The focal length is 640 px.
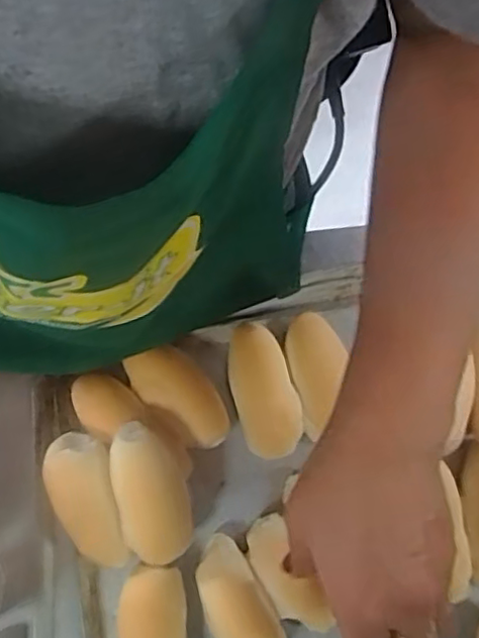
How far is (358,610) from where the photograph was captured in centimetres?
30.2

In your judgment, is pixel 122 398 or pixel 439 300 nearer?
pixel 439 300

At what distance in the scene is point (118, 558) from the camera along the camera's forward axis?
1.264ft

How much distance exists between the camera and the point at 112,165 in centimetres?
18.8

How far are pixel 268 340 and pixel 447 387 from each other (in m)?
0.14

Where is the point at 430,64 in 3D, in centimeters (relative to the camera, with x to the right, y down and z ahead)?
(8.7, -11.8, 30.2)

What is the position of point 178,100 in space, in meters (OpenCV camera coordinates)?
(-0.018, -0.064, 0.184)

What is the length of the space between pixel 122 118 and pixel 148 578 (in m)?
0.31

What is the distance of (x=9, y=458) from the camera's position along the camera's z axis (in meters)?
0.41

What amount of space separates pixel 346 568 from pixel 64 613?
200mm

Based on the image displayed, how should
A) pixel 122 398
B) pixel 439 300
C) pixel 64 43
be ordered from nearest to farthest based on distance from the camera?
pixel 64 43 < pixel 439 300 < pixel 122 398

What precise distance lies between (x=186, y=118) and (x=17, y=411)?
0.29 m

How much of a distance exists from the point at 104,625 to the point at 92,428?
0.12m

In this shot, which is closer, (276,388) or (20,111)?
(20,111)

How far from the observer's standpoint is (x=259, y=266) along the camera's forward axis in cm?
34.8

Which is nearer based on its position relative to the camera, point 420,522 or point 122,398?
point 420,522

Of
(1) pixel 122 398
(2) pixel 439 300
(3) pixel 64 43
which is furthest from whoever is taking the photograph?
(1) pixel 122 398

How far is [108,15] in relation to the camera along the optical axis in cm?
15.9

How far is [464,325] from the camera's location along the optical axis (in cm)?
29.6

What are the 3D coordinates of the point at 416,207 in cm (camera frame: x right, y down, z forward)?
(8.2, -5.3, 30.8)

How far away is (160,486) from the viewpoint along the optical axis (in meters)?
0.38

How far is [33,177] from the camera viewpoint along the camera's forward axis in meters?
0.18

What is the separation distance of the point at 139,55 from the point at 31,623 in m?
0.37
